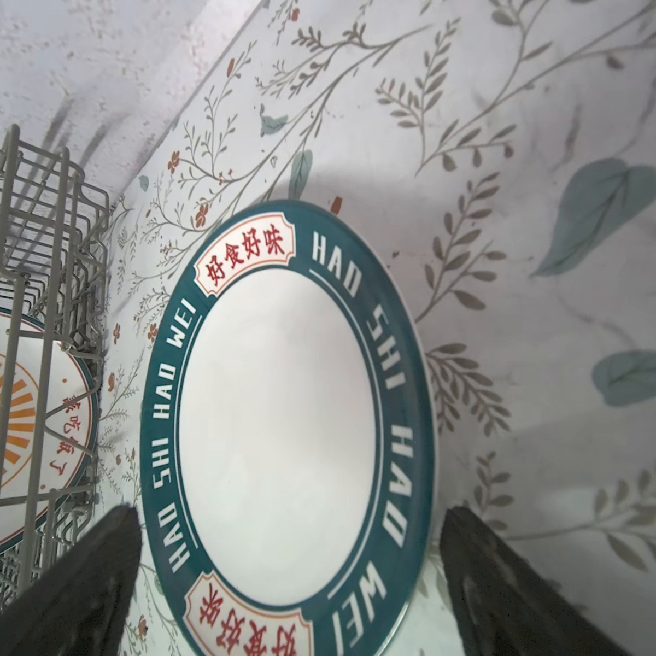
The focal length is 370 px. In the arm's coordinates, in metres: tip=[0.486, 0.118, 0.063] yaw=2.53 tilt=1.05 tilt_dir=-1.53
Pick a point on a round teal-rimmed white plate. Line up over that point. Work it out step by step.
Round teal-rimmed white plate: at (290, 443)
Going straight down, the gripper lands at: (371, 508)
Gap right in the picture: about -0.040 m
Gap up in the picture: about 0.019 m
Picture right, in the arm's axes = (cos(yaw), sin(yaw)) = (cos(2.53), sin(2.53)) = (-0.819, 0.574)
Picture up, in the arm's axes = (-sin(yaw), cos(yaw)) = (-0.574, -0.819)
Move = gap right * picture right + gap up * picture up = -0.040 * (-0.819, 0.574) + 0.019 * (-0.574, -0.819) = (0.022, -0.039) m
Goal = tip + move = (0.486, 0.118) + (0.022, -0.039) = (0.508, 0.079) m
Distance to move = sqrt(0.022^2 + (-0.039)^2) = 0.045 m
Lined up already (within 0.02 m)? 0.045 >= 0.02, so no
